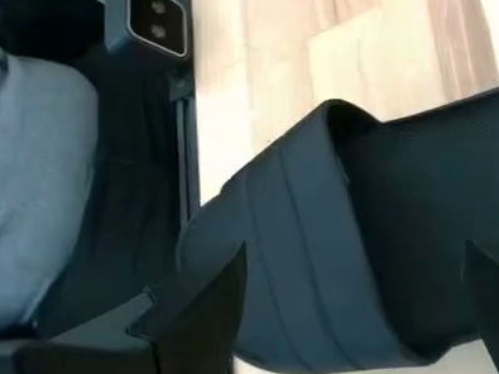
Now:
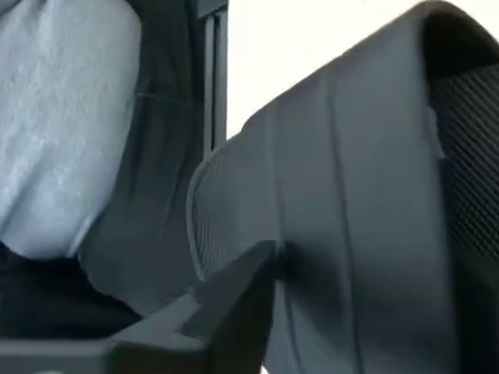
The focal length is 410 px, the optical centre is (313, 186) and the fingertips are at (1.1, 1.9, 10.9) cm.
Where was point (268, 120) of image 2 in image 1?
[245, 182]
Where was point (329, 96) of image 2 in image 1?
[281, 161]
